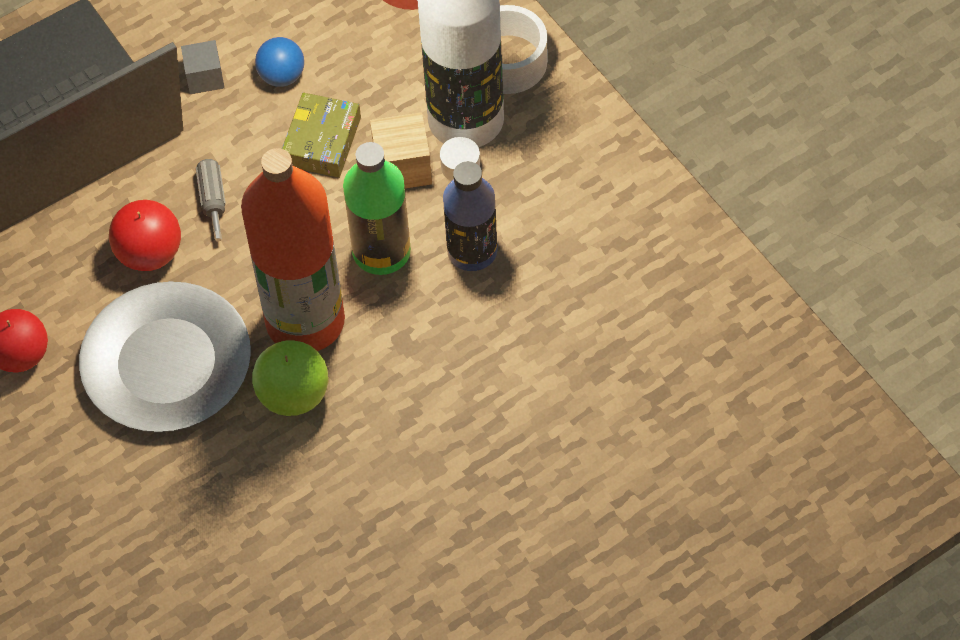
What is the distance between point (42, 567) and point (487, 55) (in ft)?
2.38

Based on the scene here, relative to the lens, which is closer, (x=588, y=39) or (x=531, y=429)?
(x=531, y=429)

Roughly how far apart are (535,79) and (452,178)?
16.4cm

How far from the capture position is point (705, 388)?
104.48 inches

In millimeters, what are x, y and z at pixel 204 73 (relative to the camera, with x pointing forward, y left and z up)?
(2840, 317, 284)

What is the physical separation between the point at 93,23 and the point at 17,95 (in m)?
0.13

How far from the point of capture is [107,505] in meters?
2.60

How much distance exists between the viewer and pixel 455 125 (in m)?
2.78

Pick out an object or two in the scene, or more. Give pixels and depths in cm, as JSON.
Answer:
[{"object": "plate", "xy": [164, 356], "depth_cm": 268.9}]

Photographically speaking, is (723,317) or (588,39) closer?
(723,317)

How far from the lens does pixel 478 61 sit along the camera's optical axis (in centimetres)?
268.0

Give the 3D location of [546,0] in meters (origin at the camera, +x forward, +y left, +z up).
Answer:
(3.847, -0.104, 0.498)

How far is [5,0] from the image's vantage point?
12.727ft

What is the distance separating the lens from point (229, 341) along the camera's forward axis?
8.819 feet

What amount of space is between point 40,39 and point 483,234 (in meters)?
0.61

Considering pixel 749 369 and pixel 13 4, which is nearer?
pixel 749 369

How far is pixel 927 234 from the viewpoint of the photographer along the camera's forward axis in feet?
11.85

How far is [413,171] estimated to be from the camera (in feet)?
9.08
